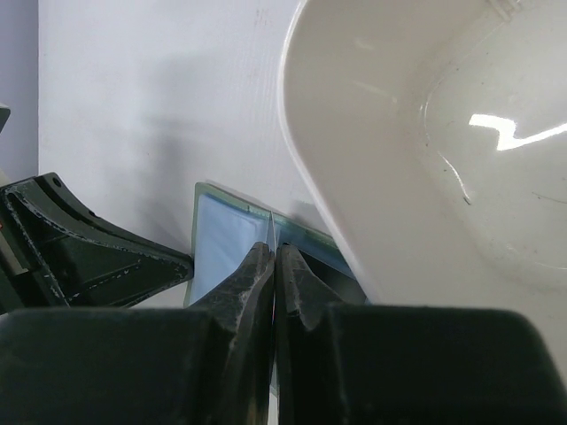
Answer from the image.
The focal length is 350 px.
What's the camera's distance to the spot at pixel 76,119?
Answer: 422 mm.
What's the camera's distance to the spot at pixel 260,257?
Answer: 124 mm.
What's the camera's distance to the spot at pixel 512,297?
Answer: 121 mm.
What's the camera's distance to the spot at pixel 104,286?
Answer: 228 mm.
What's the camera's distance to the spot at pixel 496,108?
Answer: 125 mm.
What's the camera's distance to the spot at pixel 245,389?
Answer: 58 mm.
